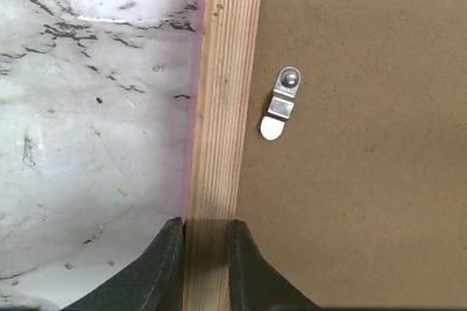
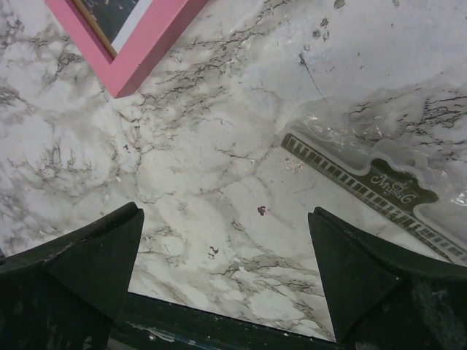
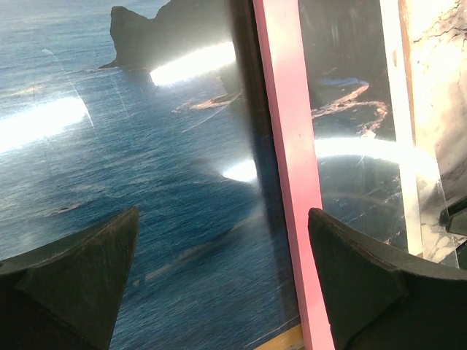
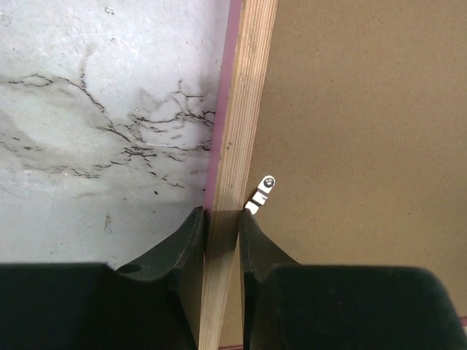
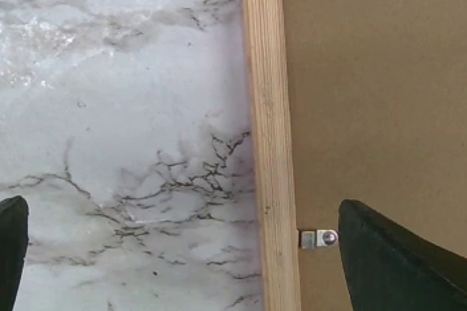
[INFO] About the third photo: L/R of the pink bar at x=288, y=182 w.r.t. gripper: Right
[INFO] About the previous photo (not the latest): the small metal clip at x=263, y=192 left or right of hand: Right
